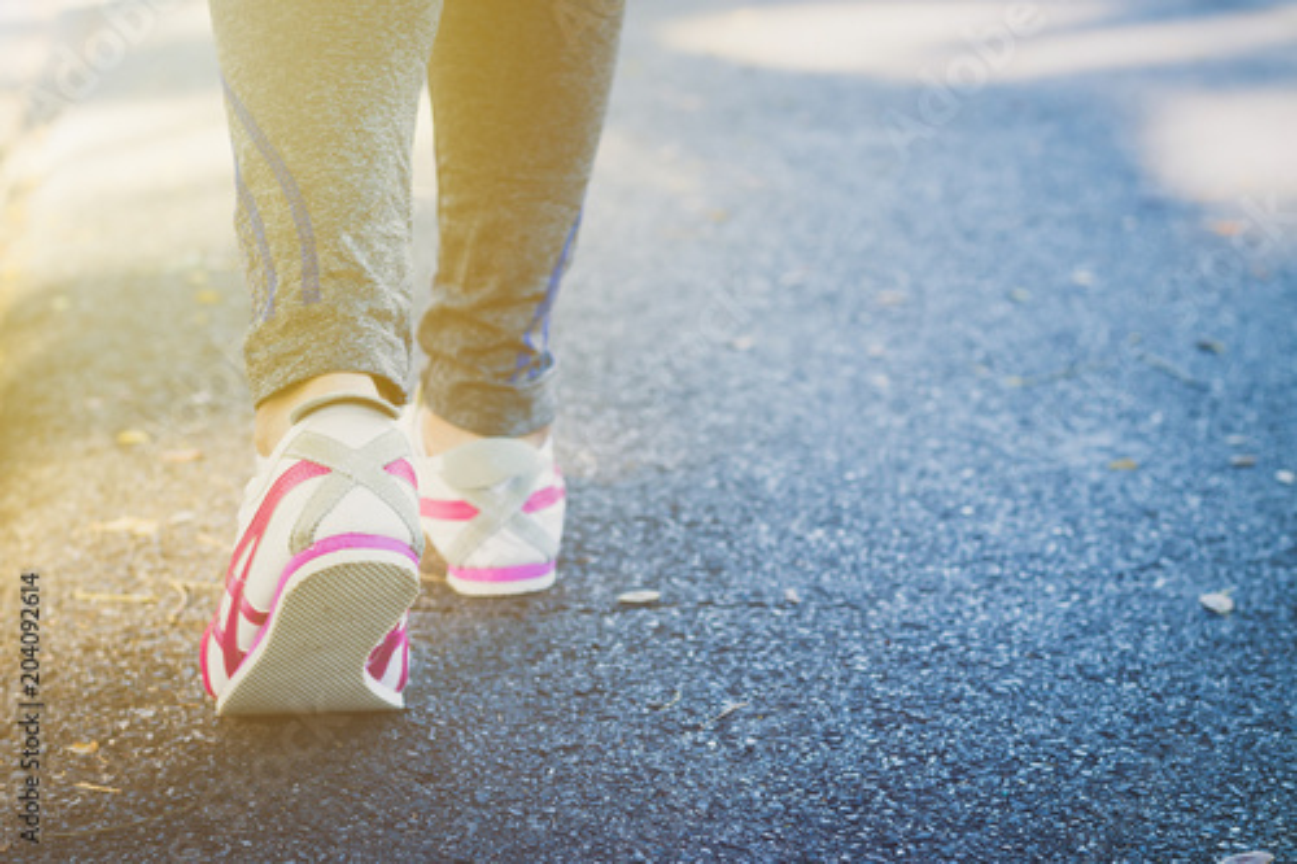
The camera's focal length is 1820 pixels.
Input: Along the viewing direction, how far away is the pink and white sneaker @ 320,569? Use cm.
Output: 78.6 cm
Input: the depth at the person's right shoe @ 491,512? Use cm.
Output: 102.7 cm
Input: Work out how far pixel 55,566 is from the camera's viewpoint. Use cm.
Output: 107.2 cm
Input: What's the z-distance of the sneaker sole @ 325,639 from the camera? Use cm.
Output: 82.5 cm
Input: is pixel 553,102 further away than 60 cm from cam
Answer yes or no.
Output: yes
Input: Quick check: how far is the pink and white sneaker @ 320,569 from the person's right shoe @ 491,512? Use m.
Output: 0.248 m
